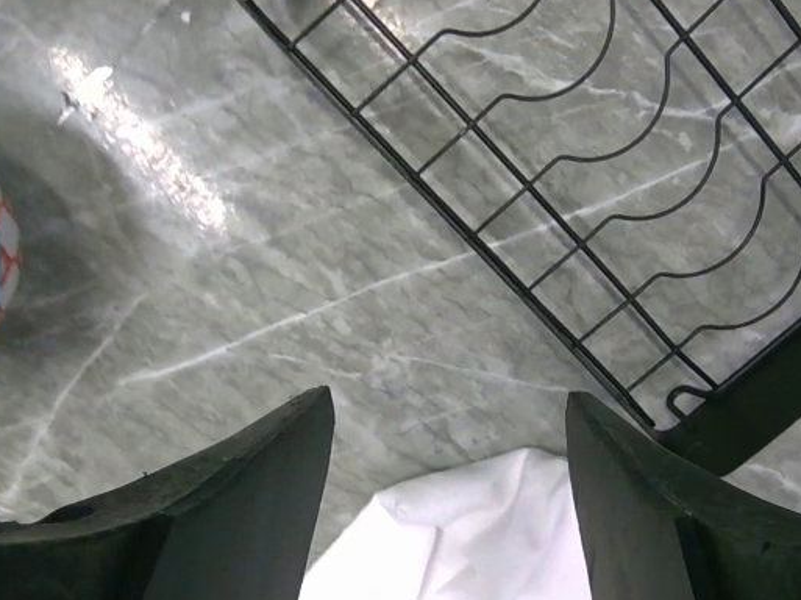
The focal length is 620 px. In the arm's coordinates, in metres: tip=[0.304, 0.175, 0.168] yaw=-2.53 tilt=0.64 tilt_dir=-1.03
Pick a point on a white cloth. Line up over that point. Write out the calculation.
White cloth: at (450, 597)
Spot straight below the gripper: (442, 290)
Gap right in the picture: about 0.003 m
Gap up in the picture: about -0.170 m
Picture right, in the arm's axes = (cos(yaw), sin(yaw)) = (cos(-2.53), sin(-2.53)) = (-0.819, -0.574)
Picture up, in the arm's axes = (-sin(yaw), cos(yaw)) = (0.574, -0.819)
Move = gap right * picture right + gap up * picture up = 0.003 * (-0.819, -0.574) + (-0.170) * (0.574, -0.819) = (-0.100, 0.138) m
Target = tip + move = (0.304, 0.175) + (-0.100, 0.138) = (0.204, 0.313) m
Distance to move = sqrt((-0.100)^2 + 0.138^2) = 0.170 m
Lined up to begin with (within 0.02 m)? 0.170 >= 0.02, so no
